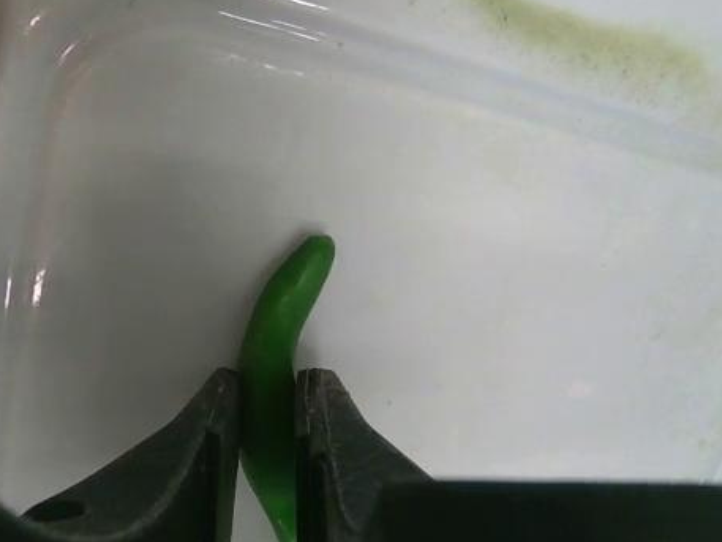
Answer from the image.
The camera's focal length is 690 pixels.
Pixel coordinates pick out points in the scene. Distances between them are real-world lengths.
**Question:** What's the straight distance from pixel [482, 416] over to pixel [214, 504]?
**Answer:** 96 millimetres

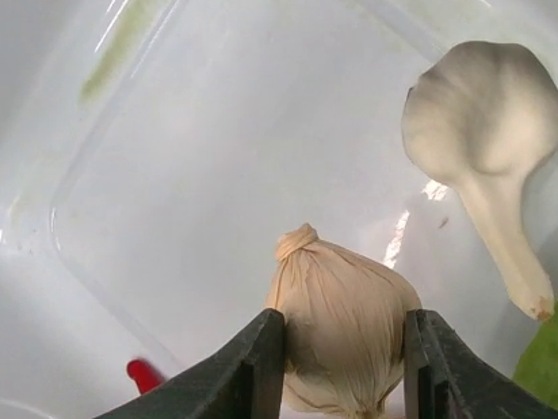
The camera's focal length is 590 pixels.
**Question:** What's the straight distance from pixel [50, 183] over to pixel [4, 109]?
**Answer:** 40 millimetres

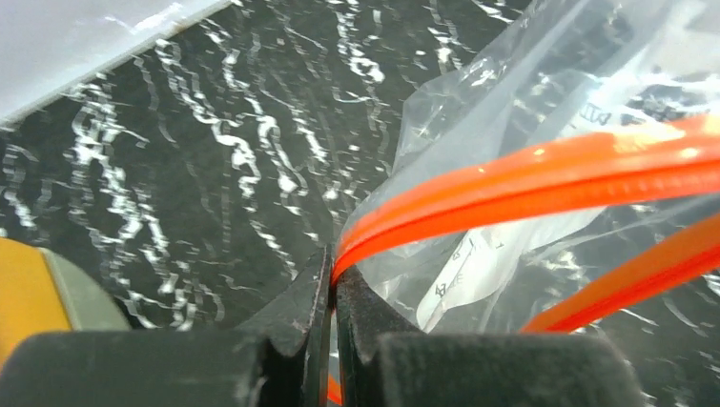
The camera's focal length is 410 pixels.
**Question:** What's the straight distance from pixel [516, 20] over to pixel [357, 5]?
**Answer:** 181 millimetres

